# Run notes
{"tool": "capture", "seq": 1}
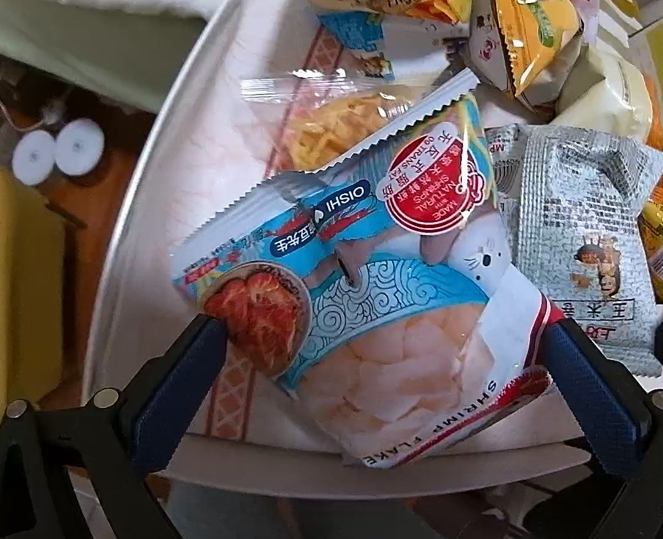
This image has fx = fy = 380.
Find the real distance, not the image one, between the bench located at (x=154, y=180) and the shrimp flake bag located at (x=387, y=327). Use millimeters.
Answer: 102 mm
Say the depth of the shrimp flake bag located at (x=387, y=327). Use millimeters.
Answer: 96 mm
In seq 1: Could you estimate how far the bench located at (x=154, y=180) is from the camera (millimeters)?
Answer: 132 mm
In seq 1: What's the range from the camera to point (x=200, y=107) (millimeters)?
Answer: 154 mm
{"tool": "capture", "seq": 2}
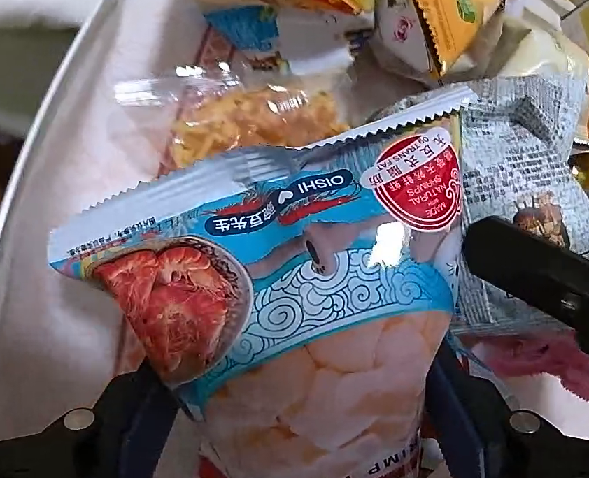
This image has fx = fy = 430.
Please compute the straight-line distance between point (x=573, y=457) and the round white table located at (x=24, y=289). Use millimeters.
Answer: 165 mm
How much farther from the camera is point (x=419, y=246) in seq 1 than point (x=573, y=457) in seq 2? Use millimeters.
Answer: 32 mm
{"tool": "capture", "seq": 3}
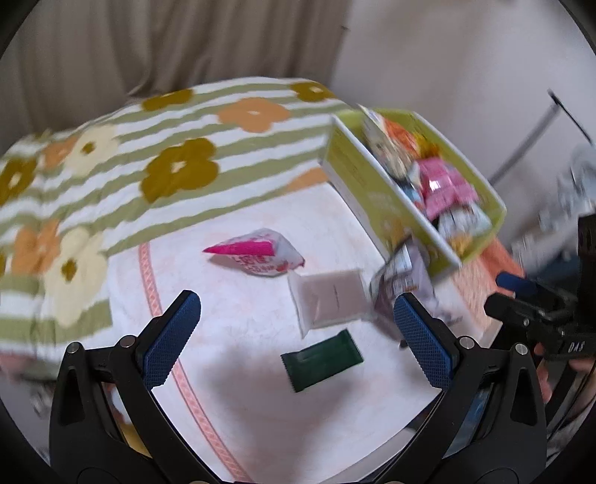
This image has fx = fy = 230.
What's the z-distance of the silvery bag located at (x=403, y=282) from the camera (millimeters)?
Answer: 237 mm
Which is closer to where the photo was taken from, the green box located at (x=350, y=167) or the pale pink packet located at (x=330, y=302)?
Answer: the pale pink packet
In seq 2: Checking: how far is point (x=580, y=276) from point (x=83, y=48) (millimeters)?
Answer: 182 mm
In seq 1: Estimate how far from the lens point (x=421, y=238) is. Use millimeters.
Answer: 92 mm
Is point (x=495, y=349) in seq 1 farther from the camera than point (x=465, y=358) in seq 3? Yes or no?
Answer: yes
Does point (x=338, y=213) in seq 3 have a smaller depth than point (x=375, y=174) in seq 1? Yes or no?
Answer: no
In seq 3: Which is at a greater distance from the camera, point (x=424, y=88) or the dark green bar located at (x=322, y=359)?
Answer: point (x=424, y=88)
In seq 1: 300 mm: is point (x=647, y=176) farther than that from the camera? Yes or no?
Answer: no
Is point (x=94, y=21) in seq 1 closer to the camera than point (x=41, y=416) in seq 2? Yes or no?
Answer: no
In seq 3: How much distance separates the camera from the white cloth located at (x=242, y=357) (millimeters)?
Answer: 248 mm
